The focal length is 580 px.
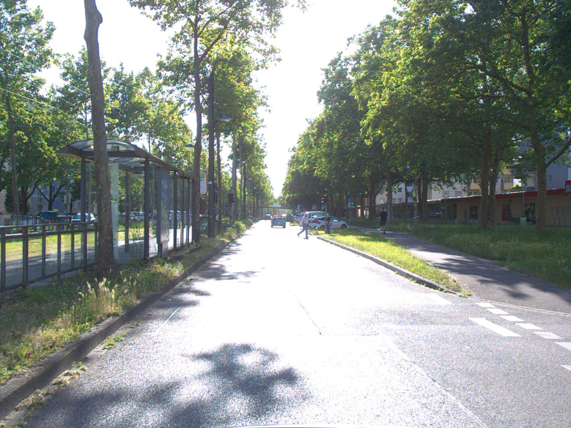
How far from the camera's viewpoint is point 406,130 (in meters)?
31.2

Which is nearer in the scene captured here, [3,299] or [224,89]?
[3,299]

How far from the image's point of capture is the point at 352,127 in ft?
197

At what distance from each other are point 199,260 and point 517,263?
29.2 feet

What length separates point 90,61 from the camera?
1028 centimetres

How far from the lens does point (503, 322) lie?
853 cm

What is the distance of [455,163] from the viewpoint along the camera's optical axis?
162 ft

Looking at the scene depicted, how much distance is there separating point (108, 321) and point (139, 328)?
0.46 metres

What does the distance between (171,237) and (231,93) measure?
1916 cm

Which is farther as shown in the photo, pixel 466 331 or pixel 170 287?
pixel 170 287

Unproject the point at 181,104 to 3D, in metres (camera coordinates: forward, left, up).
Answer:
(33.30, 6.00, 6.02)

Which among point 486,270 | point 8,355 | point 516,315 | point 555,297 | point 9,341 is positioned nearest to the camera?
point 8,355

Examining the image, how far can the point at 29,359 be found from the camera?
5.30 metres

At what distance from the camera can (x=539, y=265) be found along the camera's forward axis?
14137 mm

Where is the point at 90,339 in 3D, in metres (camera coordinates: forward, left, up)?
(6.38, 2.15, -1.32)

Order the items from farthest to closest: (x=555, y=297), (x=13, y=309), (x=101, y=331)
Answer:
(x=555, y=297), (x=13, y=309), (x=101, y=331)

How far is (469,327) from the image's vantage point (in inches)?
319

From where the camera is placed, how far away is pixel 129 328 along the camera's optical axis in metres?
7.72

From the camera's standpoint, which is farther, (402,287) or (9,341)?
(402,287)

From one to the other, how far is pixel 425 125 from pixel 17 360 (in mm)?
26464

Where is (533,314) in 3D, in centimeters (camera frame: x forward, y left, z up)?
(930, -401, -155)

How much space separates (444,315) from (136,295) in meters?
4.88

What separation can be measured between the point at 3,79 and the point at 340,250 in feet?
70.5
